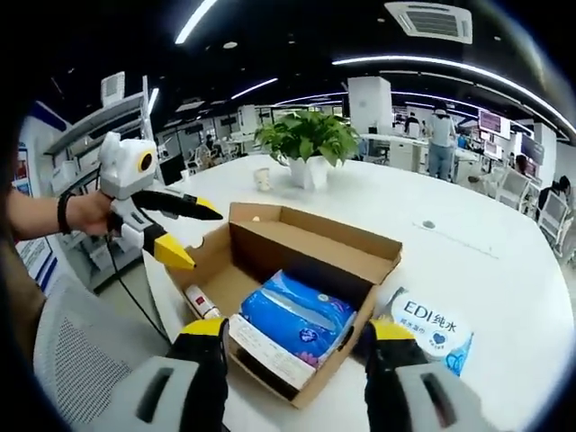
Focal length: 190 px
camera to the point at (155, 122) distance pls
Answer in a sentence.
In this image, the depth of the point at (155, 122) is roughly 3.818 metres.
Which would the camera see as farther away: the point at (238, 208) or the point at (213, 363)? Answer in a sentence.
As for the point at (238, 208) and the point at (213, 363), the farther away is the point at (238, 208).
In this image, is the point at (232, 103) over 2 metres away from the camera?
yep
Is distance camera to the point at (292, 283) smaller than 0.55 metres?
yep
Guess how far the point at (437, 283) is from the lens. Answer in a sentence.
In camera coordinates, the point at (437, 283) has a depth of 0.270 metres.
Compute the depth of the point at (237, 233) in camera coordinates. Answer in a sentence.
The photo places the point at (237, 233) at a depth of 0.344 metres.
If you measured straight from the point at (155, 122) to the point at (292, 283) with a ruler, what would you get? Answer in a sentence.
The point at (292, 283) lies at a distance from the point at (155, 122) of about 6.504 metres.
